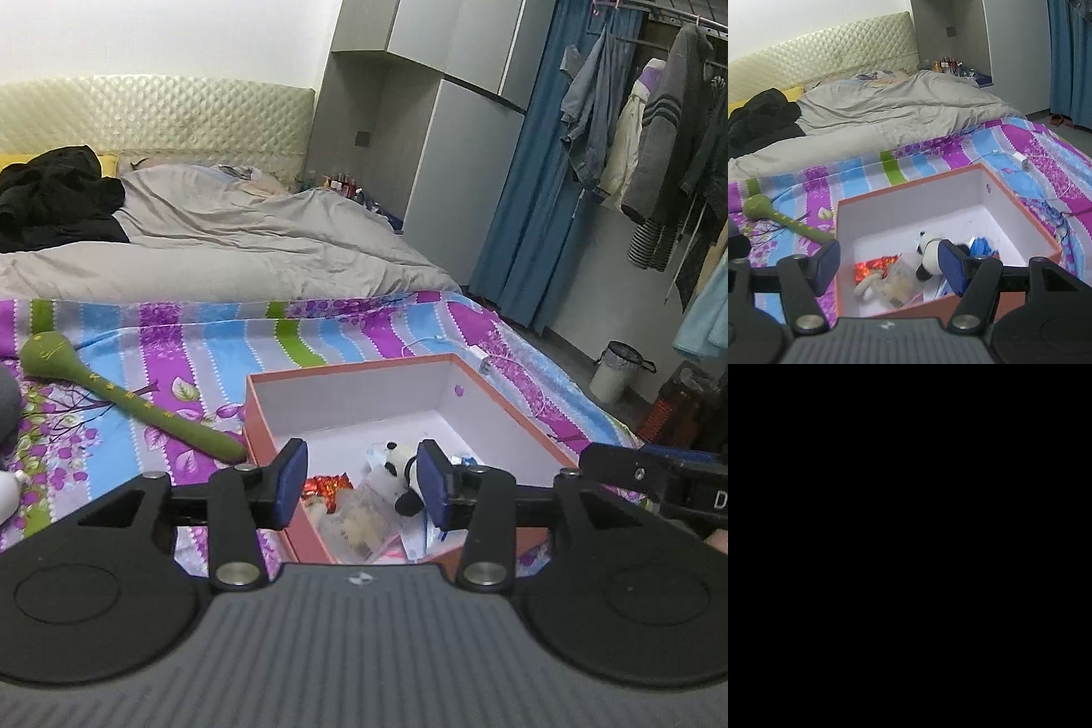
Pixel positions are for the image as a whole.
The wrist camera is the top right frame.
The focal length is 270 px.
> Please determine how far apart the surface at [978, 224] and the orange box @ [1021, 207] are. I need it in cm. A rough figure will do. Reply in plain English.
16 centimeters
> What is the distance between the camera and the shiny red wrapper @ [872, 267]? I need it in cm. A rough figure will do. Reply in plain English.
About 51 centimeters.
> Tell me the distance from the viewpoint to the beige soft toy @ [885, 283]. I need it in cm. A rough figure will do. Reply in plain English.
Somewhere near 45 centimeters.
> Estimate, in the real 3D scene, the distance from the plush panda @ [929, 250] to the beige soft toy @ [885, 283]. I need it in cm. A rough figure will do. Reply in plain English.
It's about 11 centimeters.
> How far into the scene is the orange box @ [1021, 207], counting from the camera? I need it in cm. A rough figure will do. Reply in plain English.
Around 43 centimeters.
> What distance separates the plush panda @ [929, 250] from the camera? I need it in cm. A rough figure will do. Reply in plain English.
42 centimeters from the camera.
